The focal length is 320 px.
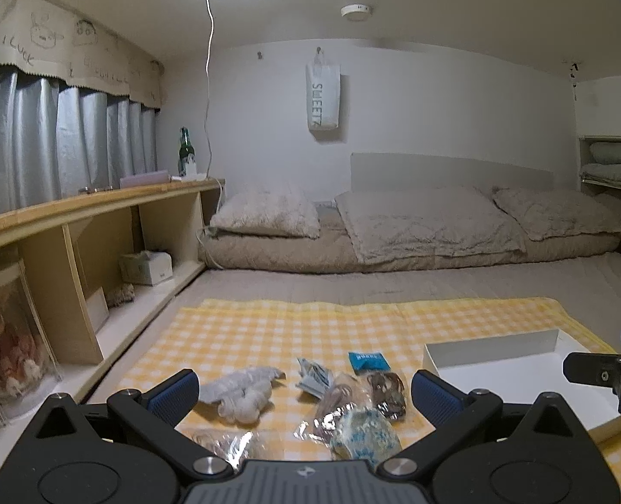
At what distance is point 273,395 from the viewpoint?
0.45m

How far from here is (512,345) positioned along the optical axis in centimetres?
50.2

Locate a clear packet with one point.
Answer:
(224, 444)

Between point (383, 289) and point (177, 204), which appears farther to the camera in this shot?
point (177, 204)

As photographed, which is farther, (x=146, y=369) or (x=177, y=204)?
(x=177, y=204)

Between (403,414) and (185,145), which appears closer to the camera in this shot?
(403,414)

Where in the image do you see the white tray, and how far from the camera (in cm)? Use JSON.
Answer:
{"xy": [499, 362], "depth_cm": 49.7}

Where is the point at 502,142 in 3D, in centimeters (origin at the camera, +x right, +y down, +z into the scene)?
(96.6, -59.1, 136.8)

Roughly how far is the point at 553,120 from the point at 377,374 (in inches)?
70.80

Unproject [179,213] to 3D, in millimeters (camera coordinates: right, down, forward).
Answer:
(-460, -147, 1073)

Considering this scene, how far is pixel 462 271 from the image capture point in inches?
40.67

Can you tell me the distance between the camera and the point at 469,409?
0.251 ft

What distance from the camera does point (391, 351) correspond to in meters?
0.59

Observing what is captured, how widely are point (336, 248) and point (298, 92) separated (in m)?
0.76

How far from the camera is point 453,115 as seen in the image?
1343 mm

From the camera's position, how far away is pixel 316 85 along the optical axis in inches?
48.00

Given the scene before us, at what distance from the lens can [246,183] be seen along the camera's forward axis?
141.9 centimetres

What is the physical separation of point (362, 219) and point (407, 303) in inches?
17.72

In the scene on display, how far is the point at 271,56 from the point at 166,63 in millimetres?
513
